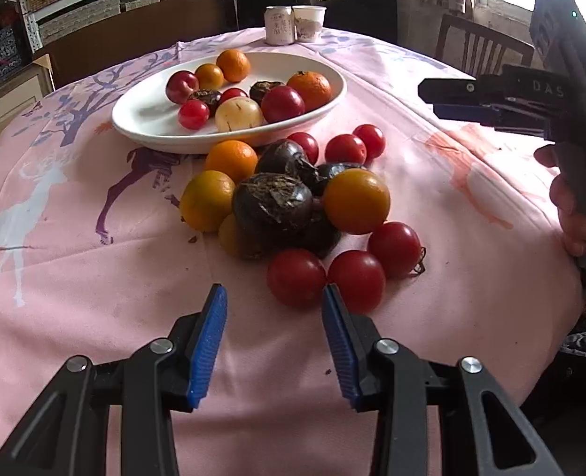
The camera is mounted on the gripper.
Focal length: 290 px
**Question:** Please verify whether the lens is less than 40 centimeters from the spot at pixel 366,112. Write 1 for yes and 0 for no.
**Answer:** 1

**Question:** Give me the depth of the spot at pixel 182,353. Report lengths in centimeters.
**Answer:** About 7.5 centimeters from the camera.

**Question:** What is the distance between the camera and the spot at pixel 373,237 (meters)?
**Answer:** The depth is 0.148 meters.

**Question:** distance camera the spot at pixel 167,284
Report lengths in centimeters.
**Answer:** I'd estimate 15.4 centimeters.

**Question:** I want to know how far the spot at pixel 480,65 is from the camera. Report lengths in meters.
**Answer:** It's roughly 0.694 meters from the lens.

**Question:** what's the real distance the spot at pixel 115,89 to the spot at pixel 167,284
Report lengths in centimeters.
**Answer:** Estimated: 45.9 centimeters.

